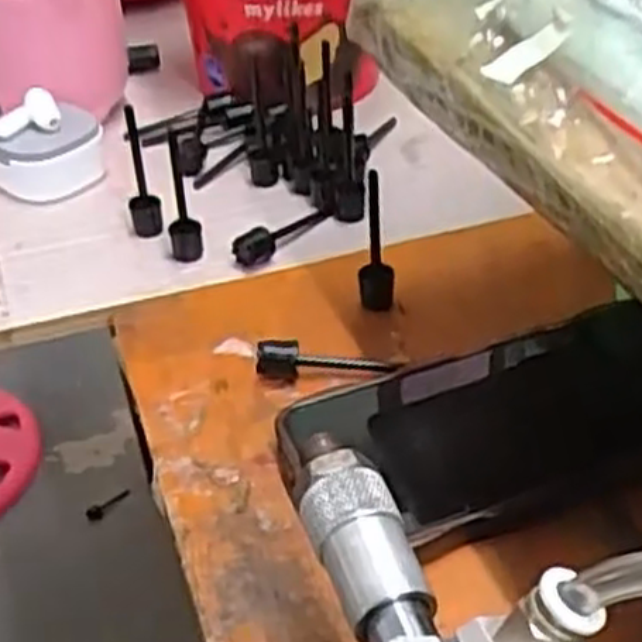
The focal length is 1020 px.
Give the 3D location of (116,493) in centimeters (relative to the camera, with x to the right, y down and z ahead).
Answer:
(-26.3, 22.3, 132.3)

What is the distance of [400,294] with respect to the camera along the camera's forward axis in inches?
17.07

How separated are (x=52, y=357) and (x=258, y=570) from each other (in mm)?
1152

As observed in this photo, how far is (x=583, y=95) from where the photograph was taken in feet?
0.919

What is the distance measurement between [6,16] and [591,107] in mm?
348

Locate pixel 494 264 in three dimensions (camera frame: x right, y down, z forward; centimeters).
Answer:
(7.7, -2.5, 45.1)

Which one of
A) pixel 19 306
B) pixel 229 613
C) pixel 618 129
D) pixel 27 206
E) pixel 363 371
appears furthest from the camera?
pixel 27 206

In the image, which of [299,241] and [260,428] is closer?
[260,428]

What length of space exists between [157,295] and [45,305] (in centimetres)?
4.8

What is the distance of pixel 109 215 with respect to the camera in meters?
0.508

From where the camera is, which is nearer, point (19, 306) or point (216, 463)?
point (216, 463)

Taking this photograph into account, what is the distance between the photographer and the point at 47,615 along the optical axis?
46.61 inches

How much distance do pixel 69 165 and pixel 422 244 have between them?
179 millimetres

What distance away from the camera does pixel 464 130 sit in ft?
1.013

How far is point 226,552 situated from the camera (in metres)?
0.338

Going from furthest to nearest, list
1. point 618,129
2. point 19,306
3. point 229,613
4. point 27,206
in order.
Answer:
point 27,206 > point 19,306 > point 229,613 > point 618,129

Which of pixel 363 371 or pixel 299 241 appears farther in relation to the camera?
pixel 299 241

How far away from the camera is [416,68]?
33.3cm

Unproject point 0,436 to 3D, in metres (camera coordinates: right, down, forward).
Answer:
(-0.422, 0.155, 1.367)

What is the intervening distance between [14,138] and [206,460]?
22.6 centimetres

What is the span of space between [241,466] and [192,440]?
25mm

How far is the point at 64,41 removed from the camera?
52.9cm

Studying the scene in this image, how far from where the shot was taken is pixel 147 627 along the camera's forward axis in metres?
1.169
